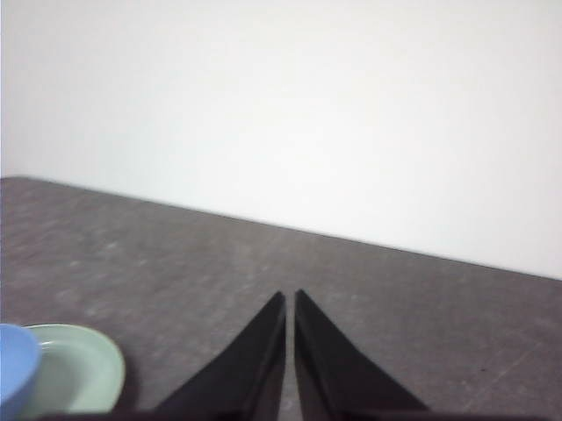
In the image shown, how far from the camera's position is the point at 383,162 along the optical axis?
73.1 centimetres

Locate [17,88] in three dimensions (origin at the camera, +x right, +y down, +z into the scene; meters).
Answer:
(-0.586, -0.262, 0.857)

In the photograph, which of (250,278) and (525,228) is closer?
(250,278)

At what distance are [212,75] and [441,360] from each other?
607 mm

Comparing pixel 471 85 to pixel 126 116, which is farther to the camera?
pixel 126 116

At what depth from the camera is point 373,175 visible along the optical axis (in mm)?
745

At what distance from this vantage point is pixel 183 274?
24.99 inches

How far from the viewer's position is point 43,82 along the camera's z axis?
835 millimetres

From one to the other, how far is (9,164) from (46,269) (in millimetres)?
487

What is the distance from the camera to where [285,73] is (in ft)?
2.338

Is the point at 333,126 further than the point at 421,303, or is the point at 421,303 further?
the point at 333,126

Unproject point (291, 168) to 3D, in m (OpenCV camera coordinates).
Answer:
(0.006, -0.080, 0.779)

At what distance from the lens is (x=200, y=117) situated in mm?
782

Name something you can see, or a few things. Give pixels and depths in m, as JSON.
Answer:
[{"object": "bowl", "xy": [14, 369], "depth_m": 0.409}]

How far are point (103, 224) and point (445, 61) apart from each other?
0.677m

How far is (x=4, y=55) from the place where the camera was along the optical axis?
834 mm

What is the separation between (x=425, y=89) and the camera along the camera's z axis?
0.669 metres

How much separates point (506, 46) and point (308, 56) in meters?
0.312
